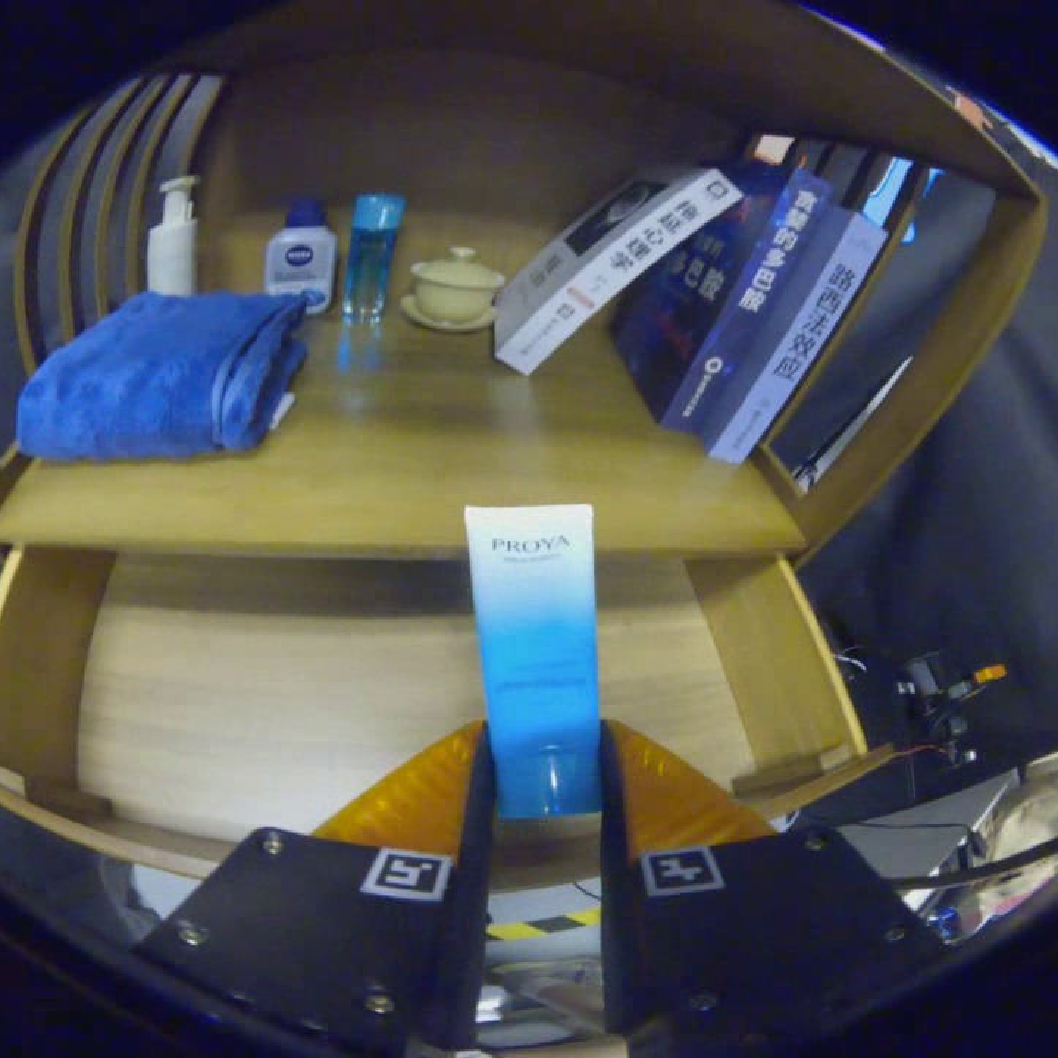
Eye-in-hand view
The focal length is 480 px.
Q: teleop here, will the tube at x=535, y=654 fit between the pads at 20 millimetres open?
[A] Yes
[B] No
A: B
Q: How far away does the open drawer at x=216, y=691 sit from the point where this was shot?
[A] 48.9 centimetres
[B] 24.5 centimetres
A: B
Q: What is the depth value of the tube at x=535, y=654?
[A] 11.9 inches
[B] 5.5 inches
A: B
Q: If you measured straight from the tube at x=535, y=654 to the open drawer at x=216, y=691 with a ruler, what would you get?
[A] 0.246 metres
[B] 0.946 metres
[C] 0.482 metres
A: A
